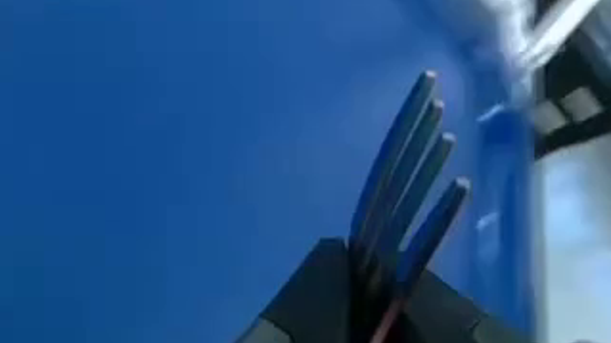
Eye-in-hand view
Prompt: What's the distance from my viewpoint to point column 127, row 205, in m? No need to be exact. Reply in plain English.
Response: The camera sees point column 127, row 205 at a depth of 0.21 m.

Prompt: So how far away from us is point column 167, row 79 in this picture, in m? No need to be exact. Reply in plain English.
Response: Point column 167, row 79 lies at roughly 0.24 m from the camera.

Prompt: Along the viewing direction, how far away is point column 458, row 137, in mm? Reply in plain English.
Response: The distance between the lens and point column 458, row 137 is 407 mm.

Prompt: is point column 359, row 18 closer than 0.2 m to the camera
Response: no

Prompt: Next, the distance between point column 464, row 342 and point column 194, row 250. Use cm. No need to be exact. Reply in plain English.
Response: As the crow flies, point column 464, row 342 to point column 194, row 250 is 17 cm.

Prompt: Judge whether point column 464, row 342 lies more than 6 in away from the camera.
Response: no

